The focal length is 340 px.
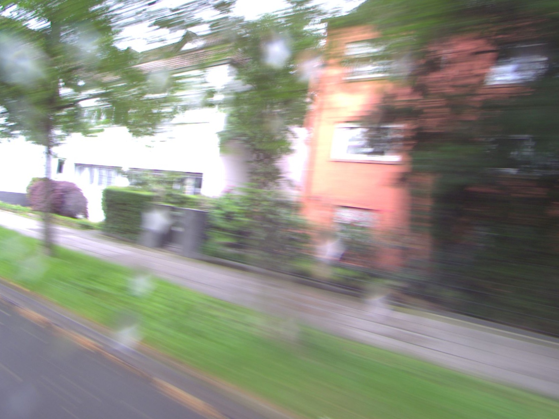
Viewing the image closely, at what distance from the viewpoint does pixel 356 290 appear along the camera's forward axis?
773cm

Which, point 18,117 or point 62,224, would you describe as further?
point 62,224

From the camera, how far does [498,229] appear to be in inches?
236

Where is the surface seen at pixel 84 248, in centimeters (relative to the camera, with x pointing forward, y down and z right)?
(952, 107, -556)

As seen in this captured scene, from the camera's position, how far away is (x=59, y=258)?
671 cm

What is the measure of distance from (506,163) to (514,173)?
625 millimetres

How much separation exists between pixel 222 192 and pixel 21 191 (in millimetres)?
15360

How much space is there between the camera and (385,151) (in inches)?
330

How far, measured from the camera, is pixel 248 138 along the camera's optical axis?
376 cm

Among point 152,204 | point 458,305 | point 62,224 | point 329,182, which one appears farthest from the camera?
point 62,224

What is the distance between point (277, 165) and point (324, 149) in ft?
17.2

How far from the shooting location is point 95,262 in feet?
22.5

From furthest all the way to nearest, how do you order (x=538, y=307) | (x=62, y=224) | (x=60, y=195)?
(x=60, y=195), (x=62, y=224), (x=538, y=307)

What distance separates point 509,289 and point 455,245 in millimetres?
1151

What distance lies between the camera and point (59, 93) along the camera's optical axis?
22.2 feet

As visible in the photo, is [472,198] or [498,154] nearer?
[472,198]

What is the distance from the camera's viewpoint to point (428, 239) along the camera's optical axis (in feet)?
23.2

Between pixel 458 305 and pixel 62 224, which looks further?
pixel 62 224

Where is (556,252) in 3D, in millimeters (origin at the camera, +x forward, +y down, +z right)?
(5731, 675, 4428)

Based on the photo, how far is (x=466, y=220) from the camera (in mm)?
6346

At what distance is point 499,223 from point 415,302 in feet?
9.04

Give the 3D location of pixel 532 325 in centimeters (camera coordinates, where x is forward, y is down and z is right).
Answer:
(730, 230, 520)

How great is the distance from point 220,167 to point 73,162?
14234 mm
